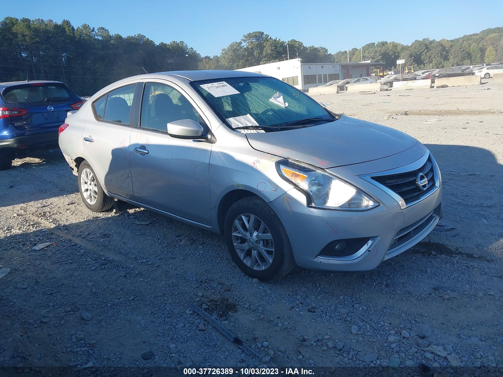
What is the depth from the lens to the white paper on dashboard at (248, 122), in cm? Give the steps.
Opposite edges: (226, 119), (264, 131)
Real size across the line of sight: about 37.8 cm
Size in the image = sqrt((264 - 226)^2 + (131 - 119)^2) = 40 px
Focal length: about 400 px
Distance = focal length * real size / size in the image = 400 * 37.8 / 40 = 378.0 cm
